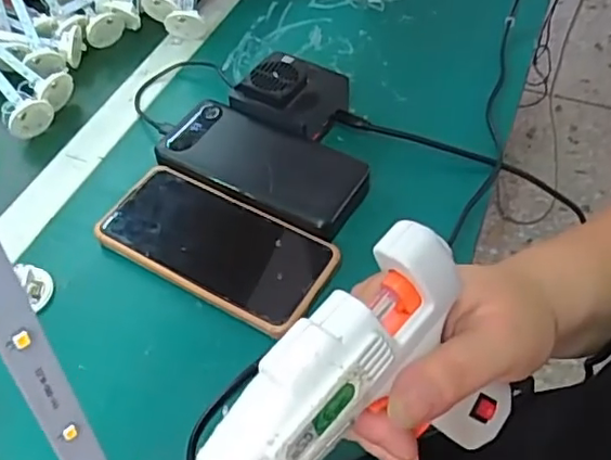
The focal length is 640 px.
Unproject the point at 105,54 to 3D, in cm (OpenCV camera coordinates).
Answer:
(-19.2, -16.8, 61.2)

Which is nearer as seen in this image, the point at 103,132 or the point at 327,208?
the point at 327,208

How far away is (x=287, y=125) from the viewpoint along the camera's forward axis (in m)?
0.50

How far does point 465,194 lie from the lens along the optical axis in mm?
513

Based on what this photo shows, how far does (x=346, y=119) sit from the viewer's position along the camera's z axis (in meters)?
0.52

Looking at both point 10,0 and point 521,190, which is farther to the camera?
point 521,190

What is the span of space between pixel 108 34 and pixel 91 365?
1.132 feet

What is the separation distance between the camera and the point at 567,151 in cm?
148.6

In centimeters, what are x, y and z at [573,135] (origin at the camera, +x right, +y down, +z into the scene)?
(63.9, -22.6, 151.5)

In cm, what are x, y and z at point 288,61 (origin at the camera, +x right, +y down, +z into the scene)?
(-1.4, -13.9, 52.4)

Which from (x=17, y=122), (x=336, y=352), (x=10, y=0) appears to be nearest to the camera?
(x=336, y=352)

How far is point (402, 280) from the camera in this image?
0.23 meters

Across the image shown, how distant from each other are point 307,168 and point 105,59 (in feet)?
0.88

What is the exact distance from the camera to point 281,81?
1.628 feet

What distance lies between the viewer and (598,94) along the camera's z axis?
1606mm

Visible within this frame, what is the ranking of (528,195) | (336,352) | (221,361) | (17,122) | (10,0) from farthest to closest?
(528,195) > (10,0) > (17,122) > (221,361) > (336,352)

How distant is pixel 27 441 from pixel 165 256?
0.455ft

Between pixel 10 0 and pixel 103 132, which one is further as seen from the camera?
pixel 10 0

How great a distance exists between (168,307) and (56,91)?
0.23m

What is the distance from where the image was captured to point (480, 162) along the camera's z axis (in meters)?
0.50

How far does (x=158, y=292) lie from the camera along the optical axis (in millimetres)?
435

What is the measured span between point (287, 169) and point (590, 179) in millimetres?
1141

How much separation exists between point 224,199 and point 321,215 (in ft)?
0.24
